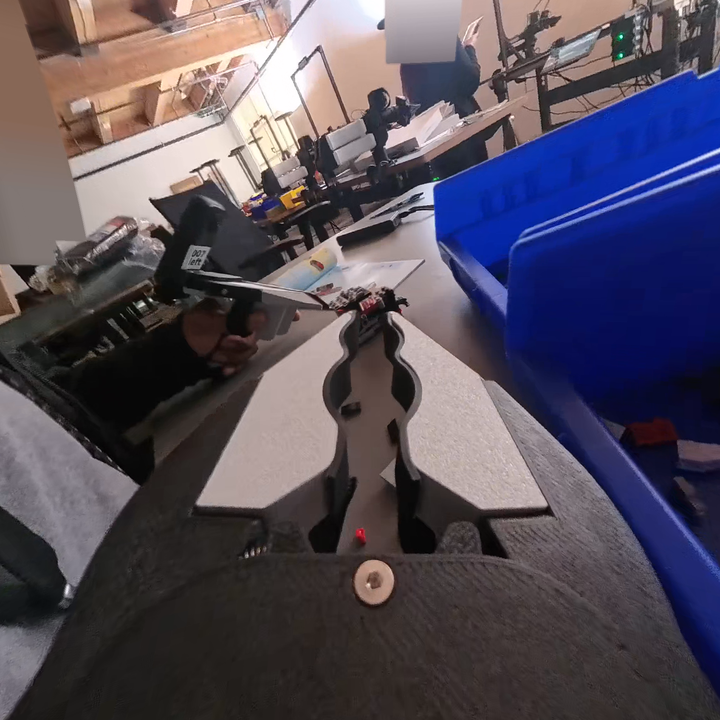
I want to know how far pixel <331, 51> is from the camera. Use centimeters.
Its depth is about 465.6cm.
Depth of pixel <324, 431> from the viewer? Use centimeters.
I'd say 8.1cm.
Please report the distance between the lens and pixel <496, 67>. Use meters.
Looks like 3.372m.
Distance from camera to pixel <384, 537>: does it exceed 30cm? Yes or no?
no
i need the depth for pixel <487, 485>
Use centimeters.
6.9cm from the camera.
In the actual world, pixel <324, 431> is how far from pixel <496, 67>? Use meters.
The distance is about 4.721m.
